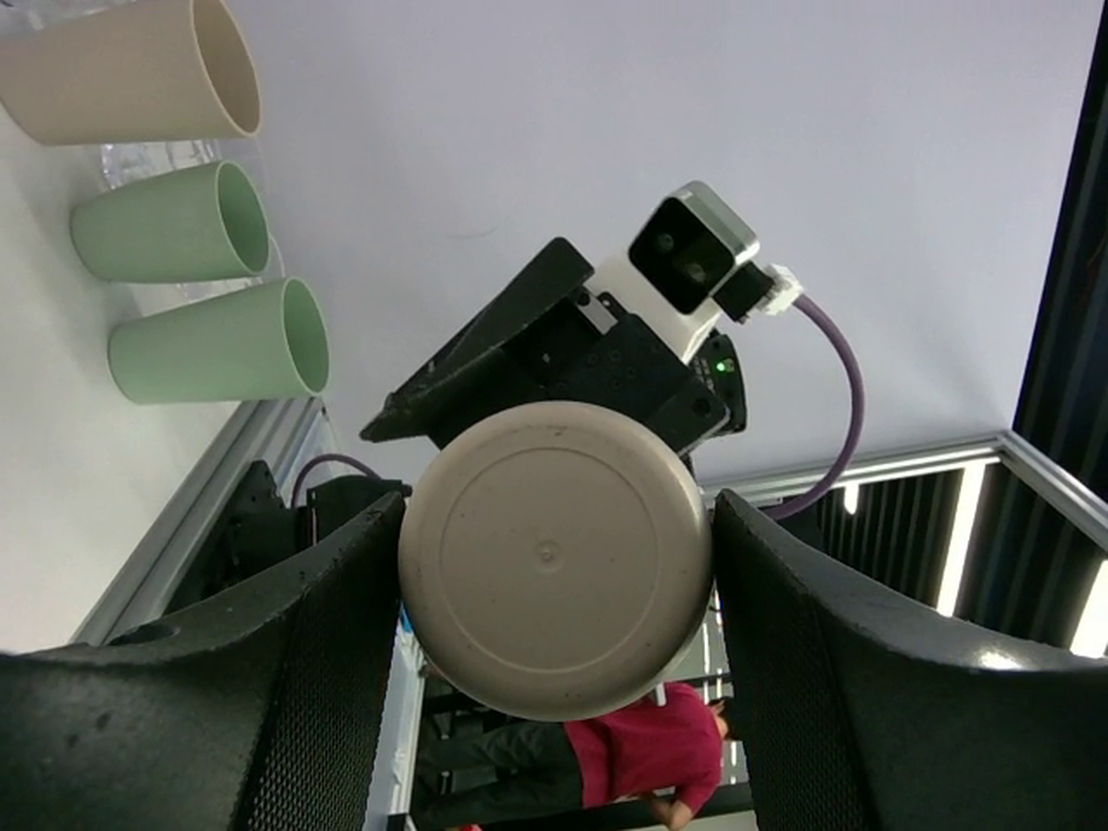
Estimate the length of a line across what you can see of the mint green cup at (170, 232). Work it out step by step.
Actual size ≈ 7.1 cm
Edges: (163, 173), (176, 283)
Apparent size = √((176 − 163)² + (283 − 173)²) = 111 px
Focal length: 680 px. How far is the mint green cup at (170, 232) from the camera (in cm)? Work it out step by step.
Distance = focal length × actual size / apparent size = 680 × 7.1 / 111 = 43.5 cm
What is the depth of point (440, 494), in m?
0.122
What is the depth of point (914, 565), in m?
3.717
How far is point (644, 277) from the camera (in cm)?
30.0
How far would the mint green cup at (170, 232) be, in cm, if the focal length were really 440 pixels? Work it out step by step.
Distance = focal length × actual size / apparent size = 440 × 7.1 / 111 = 28.1 cm
